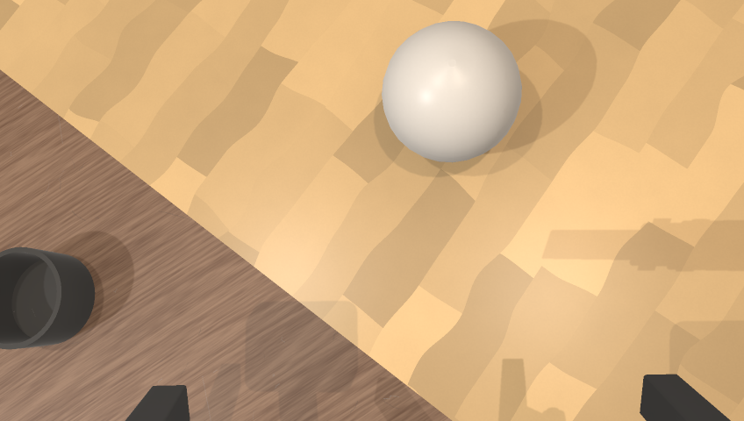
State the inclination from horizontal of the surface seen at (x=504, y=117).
66°
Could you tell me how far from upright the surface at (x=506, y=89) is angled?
40°
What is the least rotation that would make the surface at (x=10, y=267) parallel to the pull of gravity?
1°
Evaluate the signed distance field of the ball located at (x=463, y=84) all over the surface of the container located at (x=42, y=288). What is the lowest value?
15.8 cm
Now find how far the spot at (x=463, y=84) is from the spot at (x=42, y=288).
21.8 cm
